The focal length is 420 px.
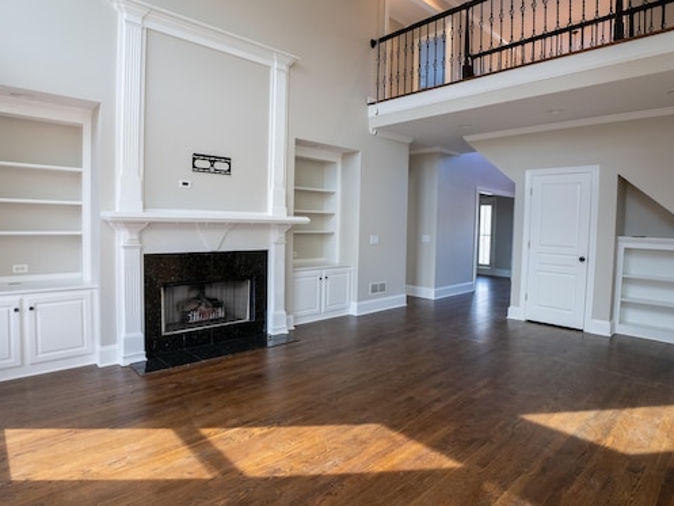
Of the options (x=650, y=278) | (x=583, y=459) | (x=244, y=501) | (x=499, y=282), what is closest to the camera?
(x=244, y=501)

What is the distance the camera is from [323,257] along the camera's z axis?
21.5 feet

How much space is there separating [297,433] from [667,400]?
303 centimetres

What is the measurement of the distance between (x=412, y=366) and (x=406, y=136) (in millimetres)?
3843

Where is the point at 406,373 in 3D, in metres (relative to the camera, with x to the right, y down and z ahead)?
(0.65, 1.13, 3.95)

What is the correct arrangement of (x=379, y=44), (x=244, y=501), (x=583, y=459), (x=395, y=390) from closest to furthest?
(x=244, y=501) → (x=583, y=459) → (x=395, y=390) → (x=379, y=44)

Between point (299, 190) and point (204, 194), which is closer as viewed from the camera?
point (204, 194)

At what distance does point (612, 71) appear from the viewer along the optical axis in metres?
3.84

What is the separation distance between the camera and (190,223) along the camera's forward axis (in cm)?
434

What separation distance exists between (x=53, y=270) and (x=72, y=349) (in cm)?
83

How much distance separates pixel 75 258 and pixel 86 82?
1718 mm

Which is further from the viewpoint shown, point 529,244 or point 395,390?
point 529,244

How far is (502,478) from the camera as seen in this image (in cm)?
238

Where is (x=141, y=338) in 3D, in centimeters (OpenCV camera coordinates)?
(-192, 84, 414)

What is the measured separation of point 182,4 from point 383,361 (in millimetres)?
4149

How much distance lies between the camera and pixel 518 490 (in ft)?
7.46

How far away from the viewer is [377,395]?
3.45 m

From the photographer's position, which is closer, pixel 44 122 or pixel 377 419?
pixel 377 419

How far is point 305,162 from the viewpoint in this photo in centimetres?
613

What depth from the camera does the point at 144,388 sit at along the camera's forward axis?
350 centimetres

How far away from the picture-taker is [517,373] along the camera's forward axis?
13.1ft

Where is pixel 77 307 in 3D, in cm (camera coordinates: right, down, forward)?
(-239, 50, 386)

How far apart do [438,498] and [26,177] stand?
14.2 feet
